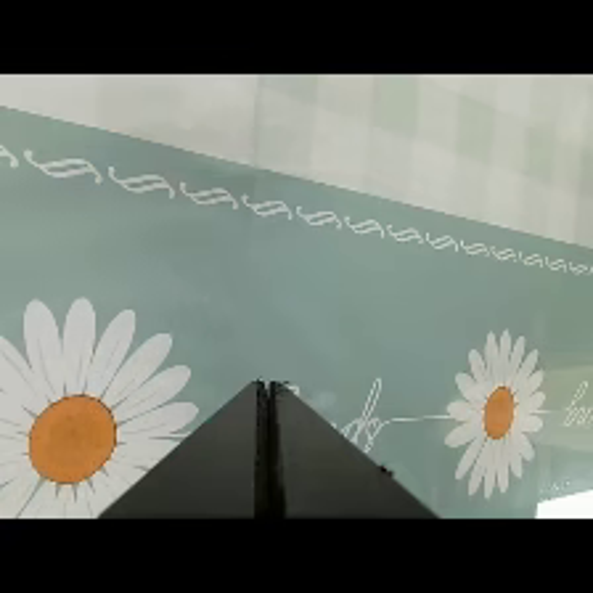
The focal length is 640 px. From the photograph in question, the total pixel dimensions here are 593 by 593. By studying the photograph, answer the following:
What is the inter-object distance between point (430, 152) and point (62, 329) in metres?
0.25

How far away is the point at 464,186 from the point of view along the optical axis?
1.365 ft

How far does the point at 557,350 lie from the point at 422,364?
0.16 metres

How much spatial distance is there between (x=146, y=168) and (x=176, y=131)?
2.3 cm

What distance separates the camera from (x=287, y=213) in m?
0.33

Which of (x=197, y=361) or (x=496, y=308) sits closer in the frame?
(x=197, y=361)

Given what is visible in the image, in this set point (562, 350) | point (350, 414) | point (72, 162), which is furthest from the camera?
point (562, 350)

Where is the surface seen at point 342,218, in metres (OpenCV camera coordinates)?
(0.037, -0.049, 0.355)

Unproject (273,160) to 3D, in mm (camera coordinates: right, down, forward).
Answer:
(-1, -75, 324)

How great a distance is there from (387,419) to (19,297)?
22.9 cm

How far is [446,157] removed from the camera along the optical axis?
40.3 cm

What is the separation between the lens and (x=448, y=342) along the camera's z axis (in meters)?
0.42

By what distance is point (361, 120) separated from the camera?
0.36m

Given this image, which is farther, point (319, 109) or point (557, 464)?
point (557, 464)

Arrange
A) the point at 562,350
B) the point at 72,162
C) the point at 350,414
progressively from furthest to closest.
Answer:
the point at 562,350 > the point at 350,414 > the point at 72,162

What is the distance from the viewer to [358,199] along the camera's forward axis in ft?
1.19

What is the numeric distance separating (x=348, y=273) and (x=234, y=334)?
8.2 centimetres

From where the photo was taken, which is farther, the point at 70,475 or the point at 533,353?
the point at 533,353

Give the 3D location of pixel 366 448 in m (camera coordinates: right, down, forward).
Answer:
(0.054, 0.085, 0.380)

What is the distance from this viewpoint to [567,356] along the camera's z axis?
508 mm

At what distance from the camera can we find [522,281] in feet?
1.52

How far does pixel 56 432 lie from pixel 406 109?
26.5cm

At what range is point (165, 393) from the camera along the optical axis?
0.972 feet
